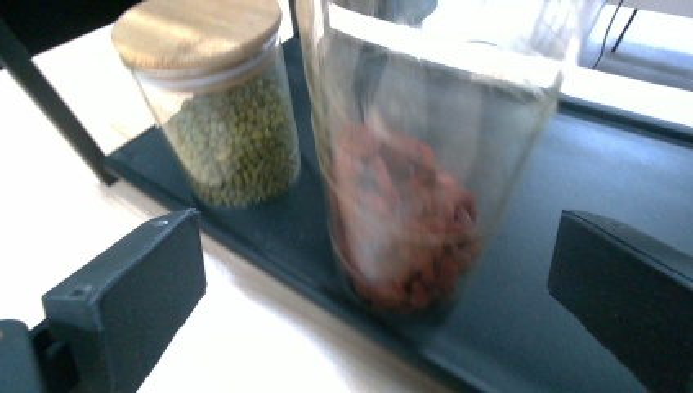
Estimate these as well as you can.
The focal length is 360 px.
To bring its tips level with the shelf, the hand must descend 0.059 m.
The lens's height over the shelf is 0.149 m.
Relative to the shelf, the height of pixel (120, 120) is 0.000 m.
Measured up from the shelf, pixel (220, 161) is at 0.038 m.
